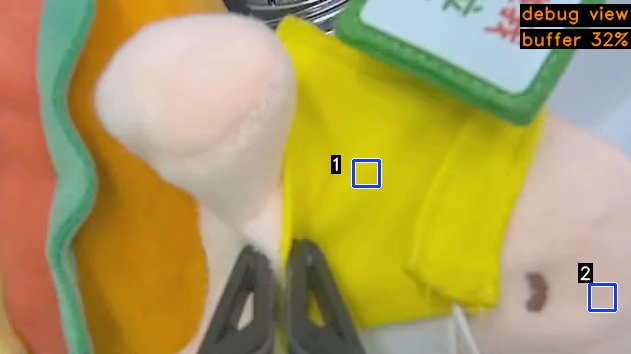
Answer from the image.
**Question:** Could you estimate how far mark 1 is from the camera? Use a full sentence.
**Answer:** The camera's distance to mark 1 comes out to 10.5 centimeters.

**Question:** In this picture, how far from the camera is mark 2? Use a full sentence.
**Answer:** Along the camera's viewing axis, mark 2 is 10.3 centimeters out.

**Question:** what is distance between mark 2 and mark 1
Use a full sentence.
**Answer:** A straight line from mark 2 to mark 1 would be 5.0 centimeters long.

